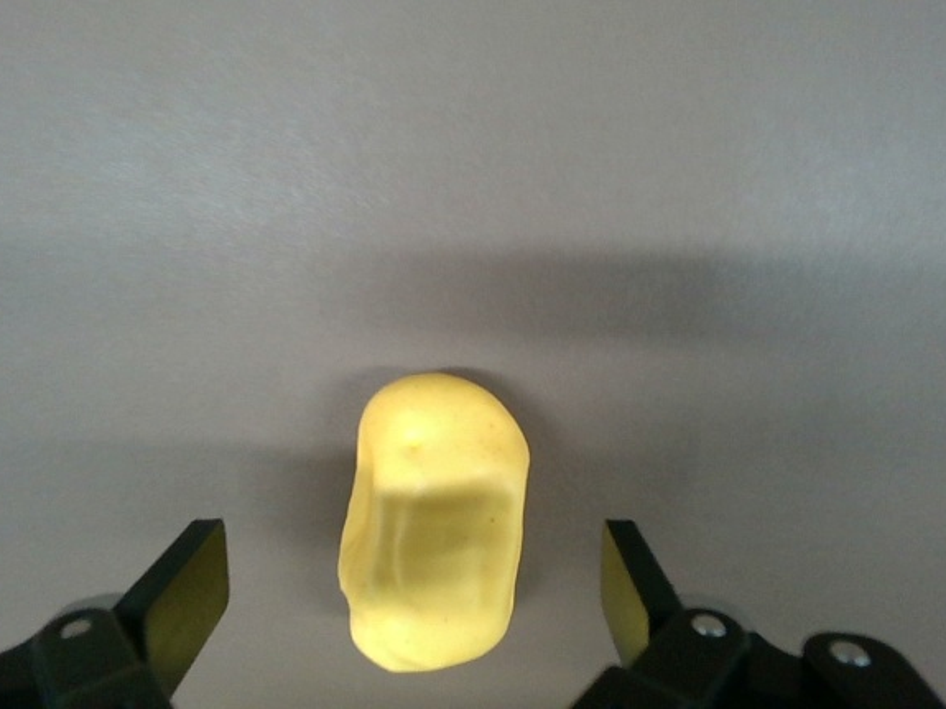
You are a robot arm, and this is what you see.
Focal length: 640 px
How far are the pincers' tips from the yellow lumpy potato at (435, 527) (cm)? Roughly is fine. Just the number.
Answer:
1
